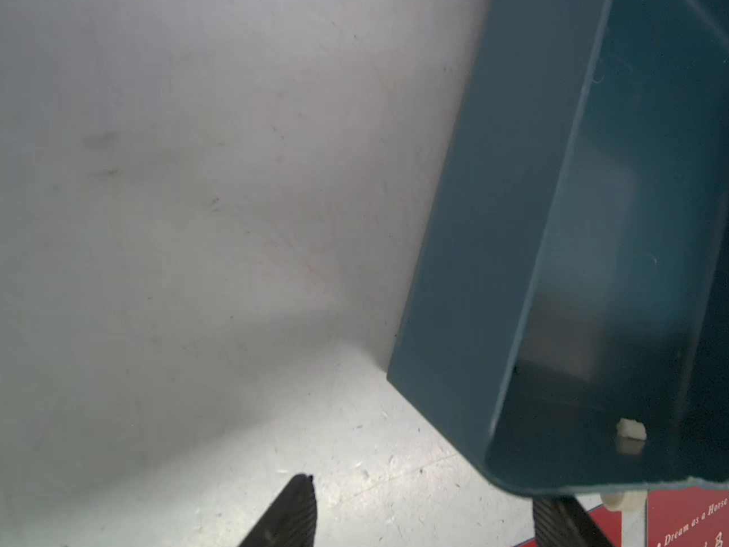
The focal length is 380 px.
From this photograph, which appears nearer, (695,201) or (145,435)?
(145,435)

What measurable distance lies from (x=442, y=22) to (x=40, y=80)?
11.1cm

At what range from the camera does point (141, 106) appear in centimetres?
10.3

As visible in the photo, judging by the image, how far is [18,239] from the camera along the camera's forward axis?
0.097m

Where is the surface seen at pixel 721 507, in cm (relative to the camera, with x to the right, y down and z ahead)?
(23.2, 14.2, 21.9)

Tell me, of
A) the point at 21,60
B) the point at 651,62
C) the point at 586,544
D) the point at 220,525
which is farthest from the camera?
the point at 651,62

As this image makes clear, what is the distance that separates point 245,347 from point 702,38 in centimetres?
23.9

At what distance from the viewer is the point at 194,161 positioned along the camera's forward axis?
107mm

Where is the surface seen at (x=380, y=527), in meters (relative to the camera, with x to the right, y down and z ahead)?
(0.007, 0.083, 0.135)

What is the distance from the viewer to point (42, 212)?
9.8cm

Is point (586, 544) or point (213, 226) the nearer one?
point (586, 544)

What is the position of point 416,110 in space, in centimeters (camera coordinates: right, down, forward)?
(1.8, -5.1, 12.6)

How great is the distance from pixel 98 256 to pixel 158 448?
0.049 metres

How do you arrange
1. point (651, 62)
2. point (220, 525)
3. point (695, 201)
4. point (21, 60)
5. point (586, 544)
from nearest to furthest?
1. point (586, 544)
2. point (21, 60)
3. point (220, 525)
4. point (651, 62)
5. point (695, 201)

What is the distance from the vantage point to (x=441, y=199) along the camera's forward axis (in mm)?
124

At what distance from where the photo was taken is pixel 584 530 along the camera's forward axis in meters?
0.067

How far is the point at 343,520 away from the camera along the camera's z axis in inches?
5.10

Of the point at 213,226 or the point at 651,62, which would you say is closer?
the point at 213,226

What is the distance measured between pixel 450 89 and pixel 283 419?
116 mm

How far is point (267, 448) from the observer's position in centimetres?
12.0

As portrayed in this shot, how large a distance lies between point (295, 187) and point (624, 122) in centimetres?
14.4

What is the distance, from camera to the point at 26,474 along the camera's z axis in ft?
0.332
